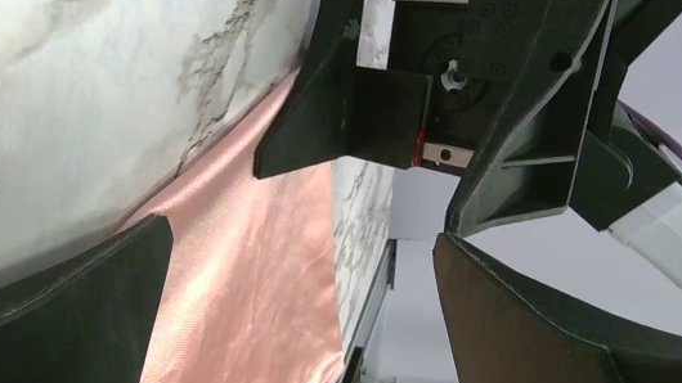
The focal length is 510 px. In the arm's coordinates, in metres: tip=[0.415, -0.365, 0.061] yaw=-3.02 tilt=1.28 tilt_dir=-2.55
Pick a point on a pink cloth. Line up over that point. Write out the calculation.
Pink cloth: at (242, 363)
Spot straight below the gripper: (169, 224)
Offset right in the picture: about 0.047 m
Offset up in the picture: about -0.103 m
Picture right, in the arm's axes = (cos(yaw), sin(yaw)) = (cos(-3.02), sin(-3.02)) = (-0.993, -0.121)
Picture up, in the arm's axes = (-sin(yaw), cos(yaw)) = (0.121, -0.993)
Move = offset right * picture right + offset up * picture up = 0.047 * (-0.993, -0.121) + (-0.103) * (0.121, -0.993) = (-0.059, 0.097) m
New position = tip + move = (0.415, -0.365) + (-0.059, 0.097) = (0.356, -0.268) m
Distance to move = sqrt((-0.059)^2 + 0.097^2) = 0.114 m
Lined up already (within 0.02 m)? 0.114 >= 0.02, so no
